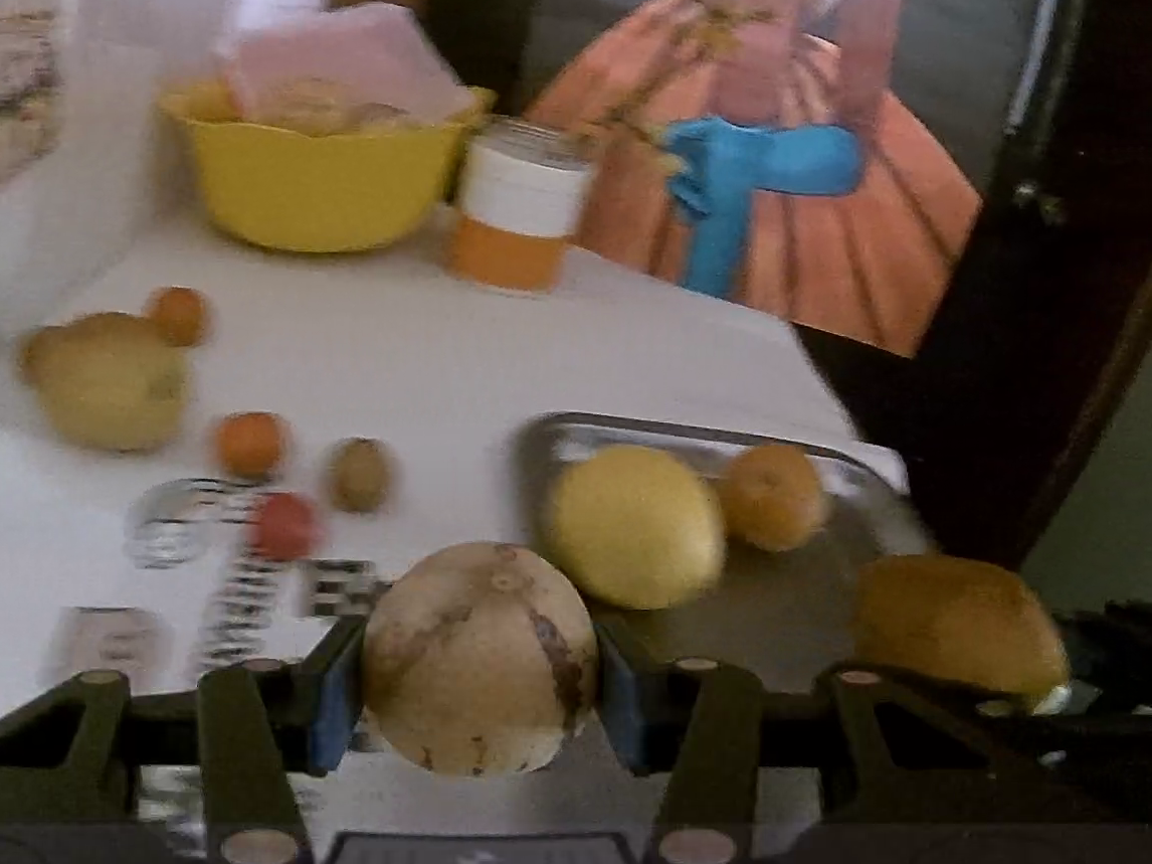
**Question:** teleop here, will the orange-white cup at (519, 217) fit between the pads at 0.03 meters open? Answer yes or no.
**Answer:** no

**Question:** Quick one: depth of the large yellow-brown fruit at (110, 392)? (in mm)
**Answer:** around 246 millimeters

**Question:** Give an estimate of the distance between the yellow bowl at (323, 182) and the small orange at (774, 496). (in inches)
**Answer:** around 11.6 inches

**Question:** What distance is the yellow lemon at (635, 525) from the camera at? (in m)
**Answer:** around 0.242 meters

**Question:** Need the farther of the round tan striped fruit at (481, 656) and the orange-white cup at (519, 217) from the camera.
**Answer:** the orange-white cup

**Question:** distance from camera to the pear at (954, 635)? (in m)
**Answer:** around 0.144 meters

